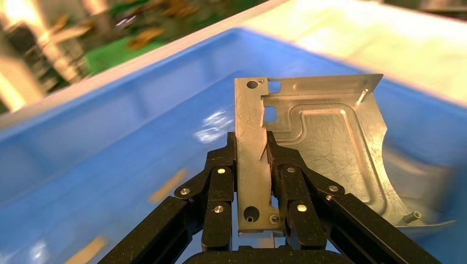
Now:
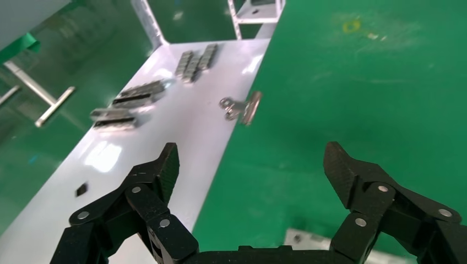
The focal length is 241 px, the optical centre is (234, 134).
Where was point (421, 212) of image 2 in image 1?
on the gripper
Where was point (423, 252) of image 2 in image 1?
on the gripper
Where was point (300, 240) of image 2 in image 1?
out of view
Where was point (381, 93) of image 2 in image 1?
out of view
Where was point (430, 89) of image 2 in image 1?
out of view
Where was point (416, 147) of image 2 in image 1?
out of view
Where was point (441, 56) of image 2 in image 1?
out of view
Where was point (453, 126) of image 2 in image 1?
out of view
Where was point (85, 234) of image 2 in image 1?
on the gripper
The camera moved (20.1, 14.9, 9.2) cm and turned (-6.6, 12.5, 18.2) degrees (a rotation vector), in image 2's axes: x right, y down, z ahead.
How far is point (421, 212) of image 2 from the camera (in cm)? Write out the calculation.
In image 1: it moves with the camera, so can't triangulate
Estimated depth ~ 9.4 cm
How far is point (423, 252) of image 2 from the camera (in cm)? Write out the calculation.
In image 1: it moves with the camera, so can't triangulate
Estimated depth ~ 9.4 cm
